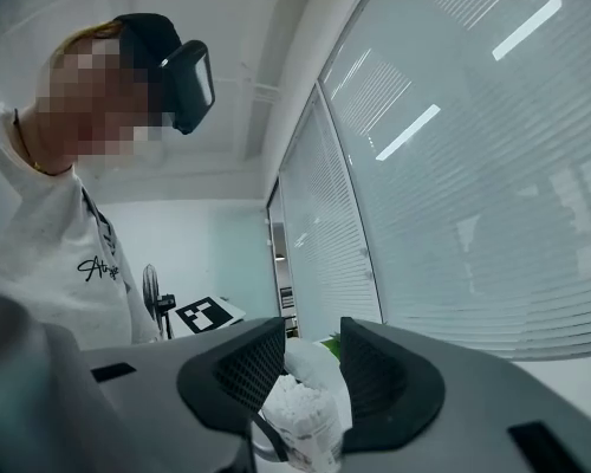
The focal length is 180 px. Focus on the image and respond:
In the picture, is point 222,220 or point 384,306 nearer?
point 384,306

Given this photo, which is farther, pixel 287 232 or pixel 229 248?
pixel 229 248

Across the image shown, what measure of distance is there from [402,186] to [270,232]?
2238 mm

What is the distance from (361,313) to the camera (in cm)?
72.2

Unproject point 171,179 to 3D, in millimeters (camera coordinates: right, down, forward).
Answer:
(-1936, -868, 2460)

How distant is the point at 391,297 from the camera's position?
22.30 inches

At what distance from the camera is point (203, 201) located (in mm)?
2501

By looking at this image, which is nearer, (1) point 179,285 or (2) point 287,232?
(2) point 287,232

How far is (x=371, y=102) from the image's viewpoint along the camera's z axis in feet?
1.871

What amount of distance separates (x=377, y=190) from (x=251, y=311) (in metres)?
2.158

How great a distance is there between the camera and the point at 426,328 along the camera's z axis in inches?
16.99

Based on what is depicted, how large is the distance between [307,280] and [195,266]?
166.7cm

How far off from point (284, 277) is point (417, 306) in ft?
6.819

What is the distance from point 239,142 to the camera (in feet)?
8.383

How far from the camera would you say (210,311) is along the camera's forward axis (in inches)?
8.07

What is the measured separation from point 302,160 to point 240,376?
139.8cm

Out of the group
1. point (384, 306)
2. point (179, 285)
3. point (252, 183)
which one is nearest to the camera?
point (384, 306)

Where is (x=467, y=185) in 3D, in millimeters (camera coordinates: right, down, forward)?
(410, -123, 308)

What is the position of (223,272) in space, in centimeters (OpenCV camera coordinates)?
(-94.0, 47.2, 227.9)

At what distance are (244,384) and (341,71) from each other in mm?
1184

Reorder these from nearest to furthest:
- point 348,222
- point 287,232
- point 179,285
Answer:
point 348,222
point 287,232
point 179,285

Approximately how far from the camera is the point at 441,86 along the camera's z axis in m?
0.305

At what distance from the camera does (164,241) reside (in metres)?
2.187
